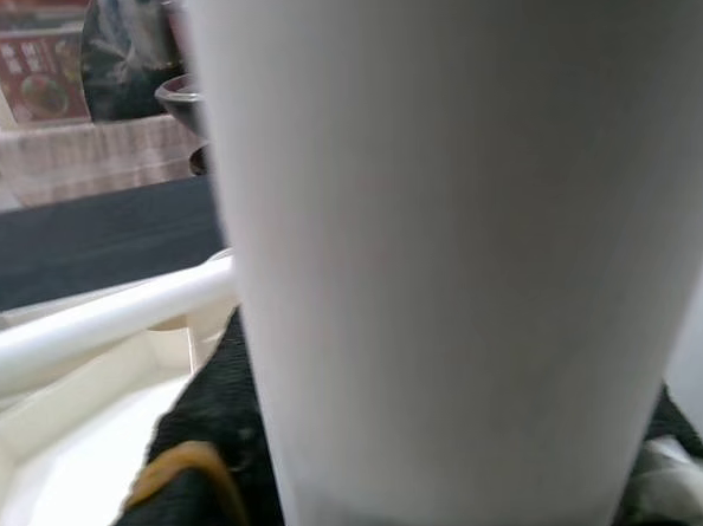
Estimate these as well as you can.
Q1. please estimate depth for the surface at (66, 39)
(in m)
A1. About 0.849 m.

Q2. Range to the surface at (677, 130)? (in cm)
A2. Roughly 4.1 cm from the viewpoint.

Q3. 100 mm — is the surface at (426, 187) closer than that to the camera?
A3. Yes.

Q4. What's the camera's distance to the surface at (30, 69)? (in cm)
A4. Depth: 86.0 cm.

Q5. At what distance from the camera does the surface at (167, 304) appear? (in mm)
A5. I'd estimate 303 mm.

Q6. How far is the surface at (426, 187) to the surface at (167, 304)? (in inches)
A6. Looks like 11.4 in.

